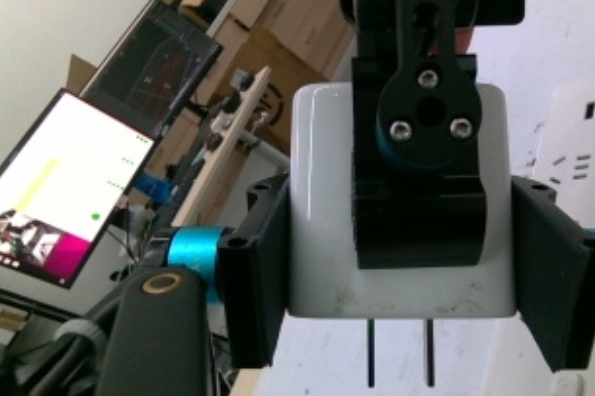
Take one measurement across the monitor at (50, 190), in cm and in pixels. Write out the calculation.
Physical size ≈ 66.1 cm
Edge pixels: (5, 267), (98, 111)
Apparent size = √((98 − 5)² + (267 − 111)²) = 182 px
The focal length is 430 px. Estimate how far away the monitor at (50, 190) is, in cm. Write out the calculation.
Distance = focal length × physical size / apparent size = 430 × 66.1 / 182 = 156.2 cm
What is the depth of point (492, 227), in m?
0.088
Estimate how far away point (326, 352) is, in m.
0.374
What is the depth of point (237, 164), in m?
2.226
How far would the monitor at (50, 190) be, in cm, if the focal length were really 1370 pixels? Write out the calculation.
Distance = focal length × physical size / apparent size = 1370 × 66.1 / 182 = 497.6 cm
